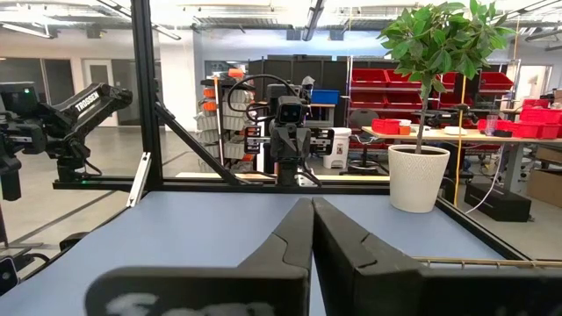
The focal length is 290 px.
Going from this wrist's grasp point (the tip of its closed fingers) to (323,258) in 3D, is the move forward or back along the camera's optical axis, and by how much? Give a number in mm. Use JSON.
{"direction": "back", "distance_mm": 26}

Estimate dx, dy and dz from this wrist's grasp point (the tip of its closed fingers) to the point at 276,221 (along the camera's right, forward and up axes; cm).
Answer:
(-2.3, 46.5, -10.8)

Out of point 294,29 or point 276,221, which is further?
point 294,29

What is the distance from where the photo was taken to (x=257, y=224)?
1.839ft

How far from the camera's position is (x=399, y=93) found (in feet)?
11.833

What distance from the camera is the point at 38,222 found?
7.816ft

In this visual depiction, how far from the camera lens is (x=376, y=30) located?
193.45 inches

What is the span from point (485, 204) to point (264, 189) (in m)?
2.745

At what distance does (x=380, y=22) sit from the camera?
15.647 ft

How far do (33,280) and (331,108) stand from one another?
359.6cm

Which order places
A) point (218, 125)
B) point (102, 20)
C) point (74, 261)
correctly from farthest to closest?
point (102, 20)
point (218, 125)
point (74, 261)

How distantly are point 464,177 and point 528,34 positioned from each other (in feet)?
10.291

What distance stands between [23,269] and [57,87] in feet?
19.119

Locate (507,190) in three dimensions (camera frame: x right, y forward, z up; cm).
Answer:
(216.9, 270.5, -29.8)

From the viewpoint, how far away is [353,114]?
3.510m

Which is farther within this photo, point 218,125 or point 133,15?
point 218,125

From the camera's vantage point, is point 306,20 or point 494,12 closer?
point 494,12

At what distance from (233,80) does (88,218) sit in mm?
1771

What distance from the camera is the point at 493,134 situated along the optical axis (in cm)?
245.0

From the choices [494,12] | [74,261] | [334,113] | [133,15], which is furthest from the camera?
[334,113]

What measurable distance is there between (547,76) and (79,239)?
21.310 ft

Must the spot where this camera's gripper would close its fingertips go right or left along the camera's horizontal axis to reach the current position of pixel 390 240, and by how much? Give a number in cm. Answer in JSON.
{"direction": "right", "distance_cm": 18.5}

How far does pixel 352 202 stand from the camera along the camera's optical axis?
0.683 metres

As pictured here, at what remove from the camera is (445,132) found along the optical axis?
251.6cm

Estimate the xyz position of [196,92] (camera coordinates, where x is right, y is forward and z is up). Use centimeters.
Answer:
(-156.7, 514.6, 121.2)

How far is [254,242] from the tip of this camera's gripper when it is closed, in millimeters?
408

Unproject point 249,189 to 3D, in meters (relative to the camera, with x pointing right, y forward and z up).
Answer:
(-0.084, 0.737, -0.078)
